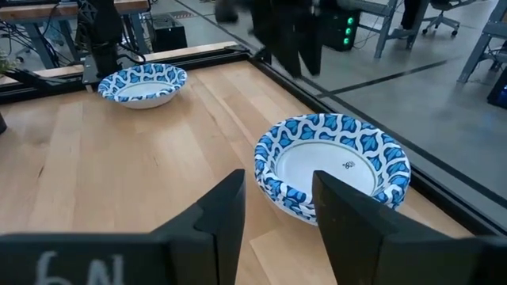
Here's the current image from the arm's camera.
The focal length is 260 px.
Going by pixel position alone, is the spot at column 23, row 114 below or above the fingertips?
In the frame, the spot at column 23, row 114 is above the fingertips.

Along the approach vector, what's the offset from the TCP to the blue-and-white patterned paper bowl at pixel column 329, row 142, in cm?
27.3 centimeters from the fingertips.

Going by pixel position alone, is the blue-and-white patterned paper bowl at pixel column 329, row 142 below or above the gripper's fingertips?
The blue-and-white patterned paper bowl at pixel column 329, row 142 appears above the gripper's fingertips in the frame.

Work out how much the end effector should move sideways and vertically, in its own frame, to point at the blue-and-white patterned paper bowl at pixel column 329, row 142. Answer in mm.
You'd move 108 millimeters to the right and 86 millimeters down.

